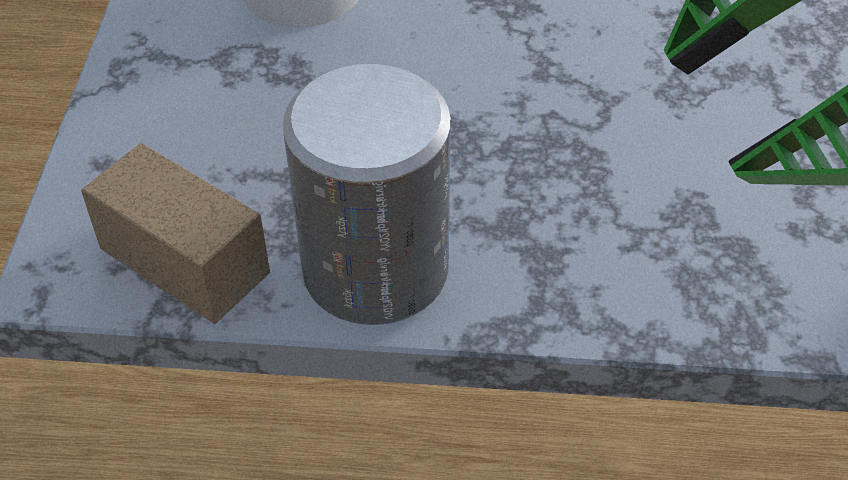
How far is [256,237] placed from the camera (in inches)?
23.02

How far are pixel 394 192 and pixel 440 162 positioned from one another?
0.03 m

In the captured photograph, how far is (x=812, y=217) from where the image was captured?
0.63 metres

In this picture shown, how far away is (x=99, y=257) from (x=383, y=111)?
186 mm

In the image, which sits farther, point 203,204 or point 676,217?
point 676,217

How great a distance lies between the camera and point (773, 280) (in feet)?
1.99

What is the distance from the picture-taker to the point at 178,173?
594mm

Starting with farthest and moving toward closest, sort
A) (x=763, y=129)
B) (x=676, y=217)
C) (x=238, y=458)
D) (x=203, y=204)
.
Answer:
(x=238, y=458), (x=763, y=129), (x=676, y=217), (x=203, y=204)

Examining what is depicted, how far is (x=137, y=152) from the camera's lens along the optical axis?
0.60 m

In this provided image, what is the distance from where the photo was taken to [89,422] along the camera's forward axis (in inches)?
63.68

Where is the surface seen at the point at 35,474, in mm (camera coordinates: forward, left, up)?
(1567, 505, -305)

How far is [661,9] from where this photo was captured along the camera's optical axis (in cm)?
74.6

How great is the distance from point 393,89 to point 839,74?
308 millimetres

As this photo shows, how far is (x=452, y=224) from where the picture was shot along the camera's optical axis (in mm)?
633

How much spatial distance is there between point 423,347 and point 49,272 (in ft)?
0.65

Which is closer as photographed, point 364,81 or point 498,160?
point 364,81

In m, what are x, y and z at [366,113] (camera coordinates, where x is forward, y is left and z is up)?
(0.530, 0.025, 0.056)

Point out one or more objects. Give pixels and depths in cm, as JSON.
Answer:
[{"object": "box", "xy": [178, 231], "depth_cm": 57.0}]
